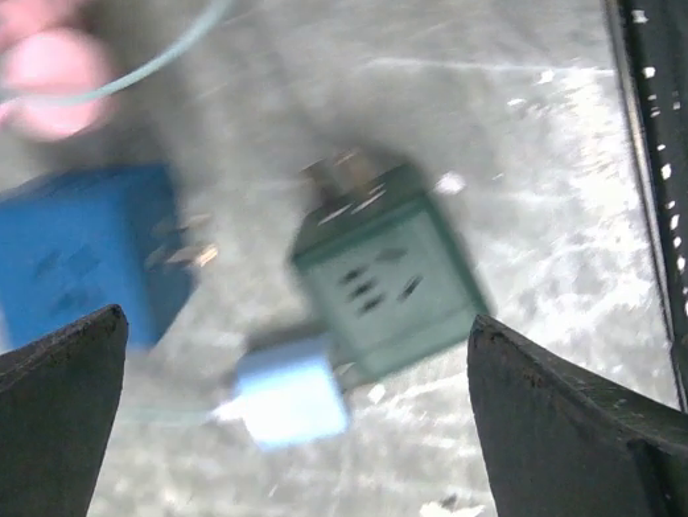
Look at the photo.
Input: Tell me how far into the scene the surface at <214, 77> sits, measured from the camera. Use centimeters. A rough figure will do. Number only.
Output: 23
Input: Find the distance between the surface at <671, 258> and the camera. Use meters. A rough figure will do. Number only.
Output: 0.25
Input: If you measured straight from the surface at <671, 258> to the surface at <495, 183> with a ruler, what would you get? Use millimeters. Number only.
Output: 84
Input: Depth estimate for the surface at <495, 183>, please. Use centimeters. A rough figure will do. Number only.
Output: 24
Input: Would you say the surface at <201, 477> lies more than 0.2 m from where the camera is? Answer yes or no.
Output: Yes
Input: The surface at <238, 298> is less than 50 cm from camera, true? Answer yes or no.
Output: Yes
